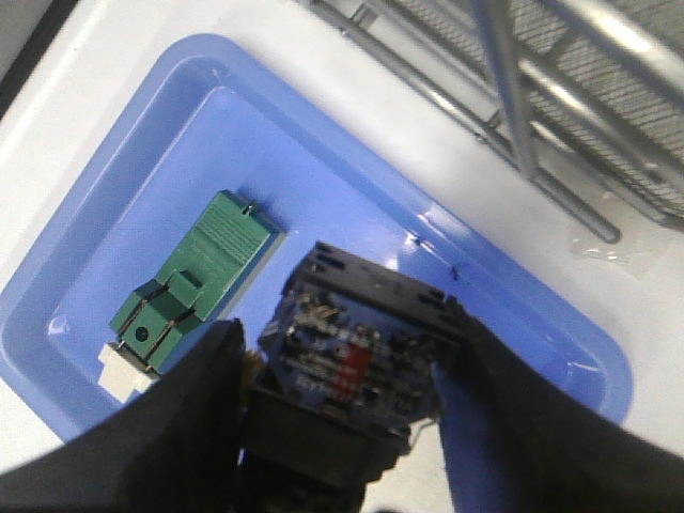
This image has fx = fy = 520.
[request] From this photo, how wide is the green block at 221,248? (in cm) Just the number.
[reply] 4.2
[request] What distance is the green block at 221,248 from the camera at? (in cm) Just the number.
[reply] 31.0
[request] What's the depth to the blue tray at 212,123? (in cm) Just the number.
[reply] 34.0
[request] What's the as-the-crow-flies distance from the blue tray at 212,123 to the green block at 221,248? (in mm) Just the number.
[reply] 87
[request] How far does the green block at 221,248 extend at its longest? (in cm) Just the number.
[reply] 10.6
